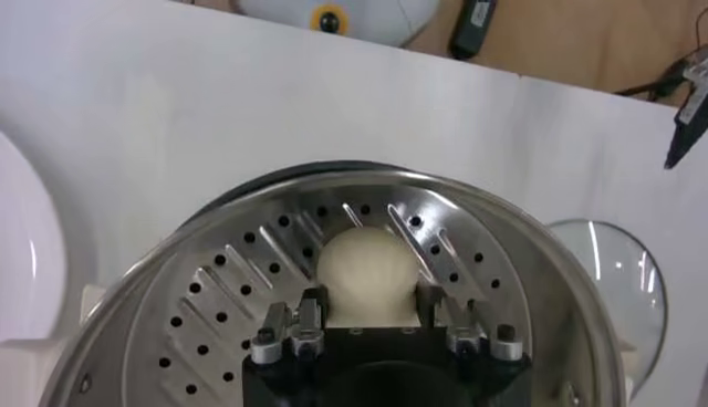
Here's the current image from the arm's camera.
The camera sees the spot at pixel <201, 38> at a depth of 0.34 meters.
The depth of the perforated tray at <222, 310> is 0.23 meters.
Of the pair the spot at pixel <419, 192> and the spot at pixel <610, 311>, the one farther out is the spot at pixel <610, 311>.
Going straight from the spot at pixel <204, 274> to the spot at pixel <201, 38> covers 0.24 meters.
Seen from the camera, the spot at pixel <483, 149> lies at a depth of 0.40 meters.
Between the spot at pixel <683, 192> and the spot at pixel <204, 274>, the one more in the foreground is the spot at pixel <204, 274>.
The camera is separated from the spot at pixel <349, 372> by 0.14 meters.
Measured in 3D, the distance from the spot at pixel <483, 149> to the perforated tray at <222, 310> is 0.31 meters.
